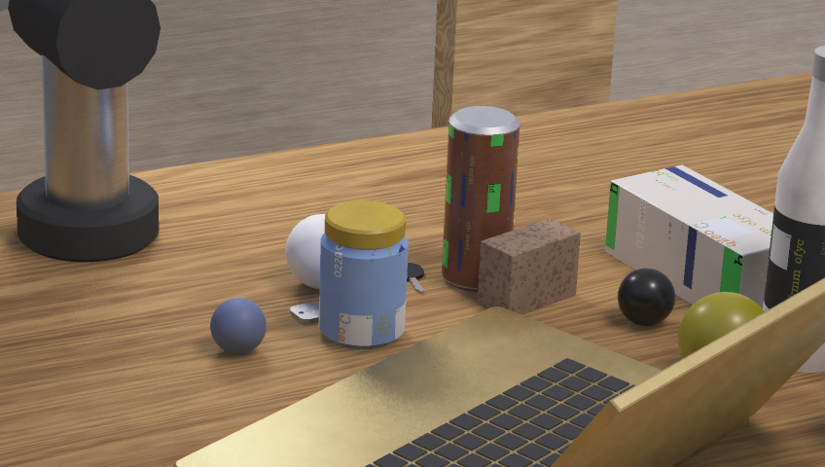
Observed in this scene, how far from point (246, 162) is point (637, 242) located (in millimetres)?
373

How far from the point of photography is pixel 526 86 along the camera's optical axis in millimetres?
2839

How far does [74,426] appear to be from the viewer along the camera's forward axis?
4.809 ft

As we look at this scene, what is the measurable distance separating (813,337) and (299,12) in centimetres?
352.0

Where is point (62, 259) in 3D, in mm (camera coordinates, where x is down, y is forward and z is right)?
(20, 1701, -269)

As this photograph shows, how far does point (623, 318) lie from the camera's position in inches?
64.89

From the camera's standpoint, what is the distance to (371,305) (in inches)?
61.61

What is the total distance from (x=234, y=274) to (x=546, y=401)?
311 mm

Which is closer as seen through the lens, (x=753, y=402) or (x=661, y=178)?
(x=753, y=402)

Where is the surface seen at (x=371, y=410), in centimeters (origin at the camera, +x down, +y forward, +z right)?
(11.8, 147.8, -2.8)

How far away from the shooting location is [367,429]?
145.3 centimetres

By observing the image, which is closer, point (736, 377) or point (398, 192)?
point (736, 377)

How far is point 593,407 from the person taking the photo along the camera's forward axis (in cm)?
149.1

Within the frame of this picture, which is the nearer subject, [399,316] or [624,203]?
[399,316]

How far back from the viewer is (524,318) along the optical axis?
63.56 inches

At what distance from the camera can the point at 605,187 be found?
6.173 feet

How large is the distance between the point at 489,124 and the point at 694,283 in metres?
0.198
